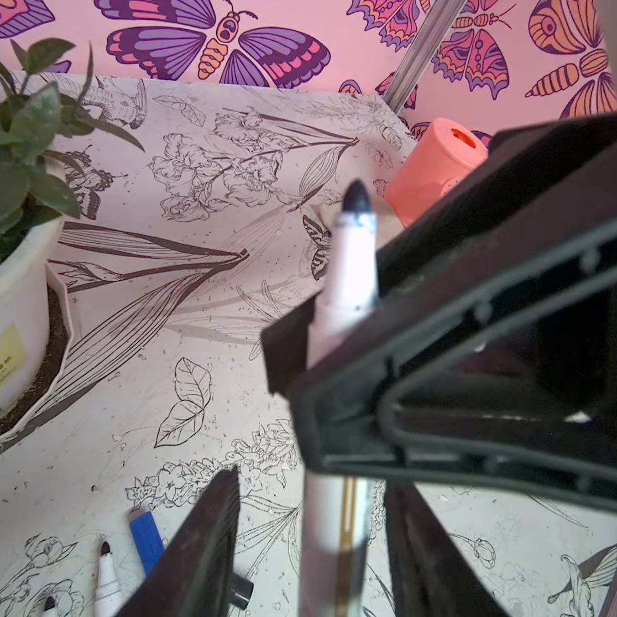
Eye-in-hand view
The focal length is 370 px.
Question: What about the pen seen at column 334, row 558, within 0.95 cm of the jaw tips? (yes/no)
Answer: no

